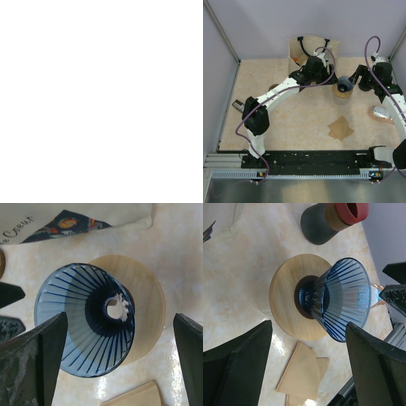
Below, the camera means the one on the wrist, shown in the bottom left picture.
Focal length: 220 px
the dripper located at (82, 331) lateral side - Left
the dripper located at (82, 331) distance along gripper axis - 0.034 m
